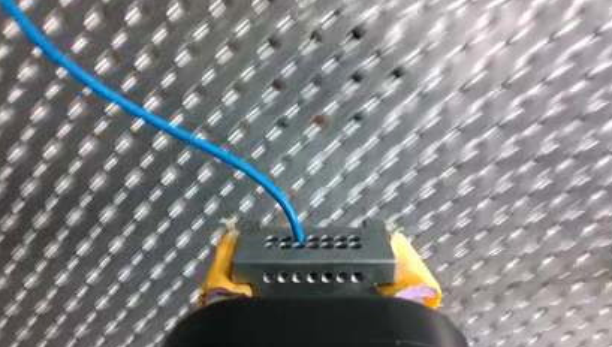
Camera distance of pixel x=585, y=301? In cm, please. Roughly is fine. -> 27 cm
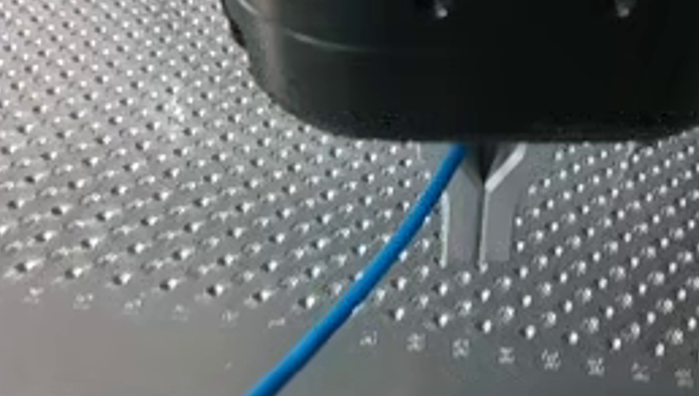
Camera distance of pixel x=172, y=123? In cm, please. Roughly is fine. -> 47 cm
